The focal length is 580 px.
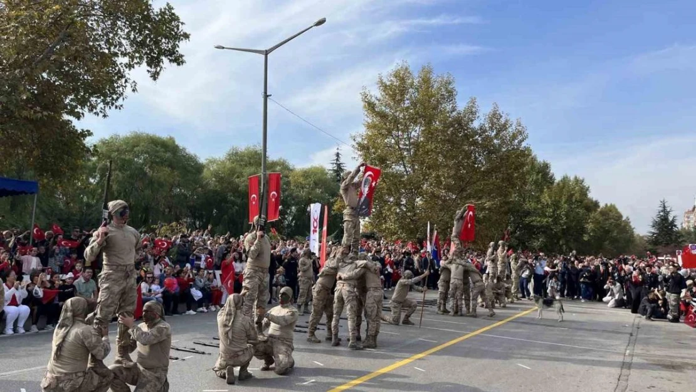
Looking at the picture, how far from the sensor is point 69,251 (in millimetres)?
16219

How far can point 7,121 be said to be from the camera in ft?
49.0

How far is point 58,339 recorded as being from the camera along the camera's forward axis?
585cm

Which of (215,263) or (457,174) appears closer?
(215,263)

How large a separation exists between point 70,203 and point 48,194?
18.0m

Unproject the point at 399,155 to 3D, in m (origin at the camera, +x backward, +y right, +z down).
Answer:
(-34.97, 3.12, -2.46)

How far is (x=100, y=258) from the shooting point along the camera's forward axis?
1038 centimetres

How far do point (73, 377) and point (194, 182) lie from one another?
146 ft

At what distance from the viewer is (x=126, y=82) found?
1783 centimetres

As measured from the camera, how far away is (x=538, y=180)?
63.0 m

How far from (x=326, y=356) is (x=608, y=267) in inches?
890

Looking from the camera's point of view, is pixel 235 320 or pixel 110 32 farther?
pixel 110 32

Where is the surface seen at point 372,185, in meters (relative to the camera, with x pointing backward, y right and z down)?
(-17.16, 0.71, -0.32)

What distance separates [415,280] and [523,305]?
394 inches

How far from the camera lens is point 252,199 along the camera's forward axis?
1574 centimetres

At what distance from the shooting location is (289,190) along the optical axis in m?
61.2

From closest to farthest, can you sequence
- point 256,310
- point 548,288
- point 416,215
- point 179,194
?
point 256,310
point 548,288
point 416,215
point 179,194

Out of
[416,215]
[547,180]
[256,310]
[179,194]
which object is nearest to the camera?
[256,310]

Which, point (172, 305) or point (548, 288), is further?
point (548, 288)

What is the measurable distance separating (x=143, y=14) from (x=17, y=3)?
3.25m

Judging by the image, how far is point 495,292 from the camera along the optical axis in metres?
21.8

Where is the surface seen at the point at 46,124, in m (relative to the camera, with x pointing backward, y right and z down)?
(-15.95, -8.30, -1.97)

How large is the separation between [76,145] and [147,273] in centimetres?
509
